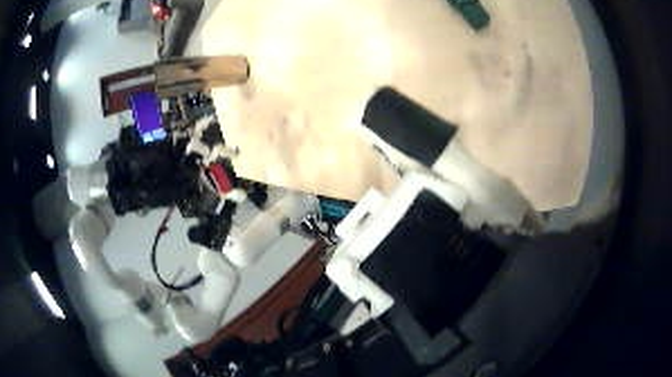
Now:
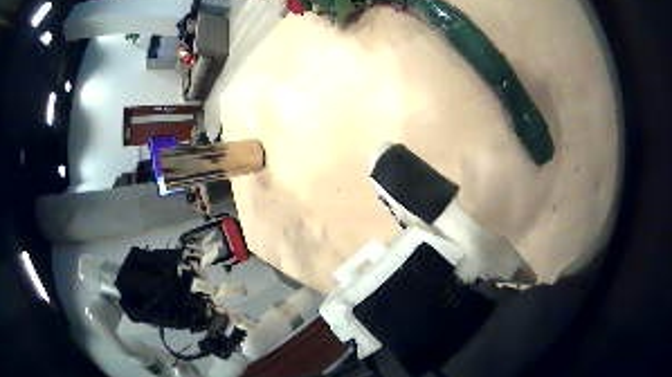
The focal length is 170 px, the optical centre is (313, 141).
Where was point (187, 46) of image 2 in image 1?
[160, 1]
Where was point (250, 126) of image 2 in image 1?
[234, 46]
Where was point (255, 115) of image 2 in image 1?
[238, 34]
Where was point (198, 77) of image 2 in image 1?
[173, 31]
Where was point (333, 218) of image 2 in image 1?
[311, 104]
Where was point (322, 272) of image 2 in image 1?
[305, 168]
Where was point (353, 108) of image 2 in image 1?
[325, 4]
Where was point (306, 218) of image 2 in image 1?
[288, 114]
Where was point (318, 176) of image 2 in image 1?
[297, 68]
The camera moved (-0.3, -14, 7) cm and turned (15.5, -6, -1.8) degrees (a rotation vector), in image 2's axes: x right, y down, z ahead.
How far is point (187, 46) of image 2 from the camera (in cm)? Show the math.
Match in image 1: (160, 1)
Lens distortion: too large to triangulate
Depth: about 230.1 cm
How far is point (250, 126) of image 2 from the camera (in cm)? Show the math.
Match in image 1: (234, 46)
Lens distortion: too large to triangulate
Depth: about 54.9 cm
